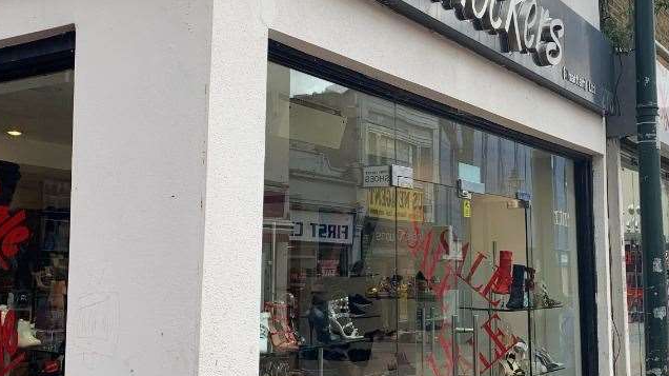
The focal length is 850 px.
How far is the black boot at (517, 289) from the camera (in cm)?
695.7
